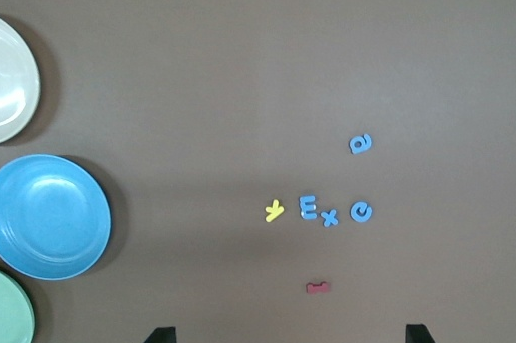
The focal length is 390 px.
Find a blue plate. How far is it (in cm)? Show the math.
Location: (52, 220)
Endpoints: (52, 155), (52, 279)
Span in pixels = 279 - 155 = 124 px
Physical span ≈ 19.7 cm
Depth = focal length * physical span / span in pixels = 390 * 19.7 / 124 = 62.0 cm
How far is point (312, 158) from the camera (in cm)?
60.1
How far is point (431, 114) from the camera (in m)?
0.589
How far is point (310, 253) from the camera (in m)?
0.622
